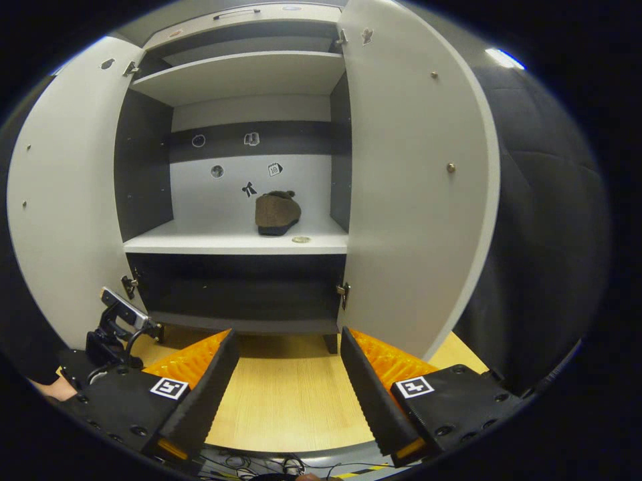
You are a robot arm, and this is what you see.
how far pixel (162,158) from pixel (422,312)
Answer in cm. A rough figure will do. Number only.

70

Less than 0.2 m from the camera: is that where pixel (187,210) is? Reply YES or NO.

NO.

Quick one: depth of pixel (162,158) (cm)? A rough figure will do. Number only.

45

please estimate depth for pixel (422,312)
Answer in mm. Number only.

166

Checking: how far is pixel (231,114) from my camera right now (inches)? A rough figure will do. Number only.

19

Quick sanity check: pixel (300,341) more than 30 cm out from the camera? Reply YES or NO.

YES.

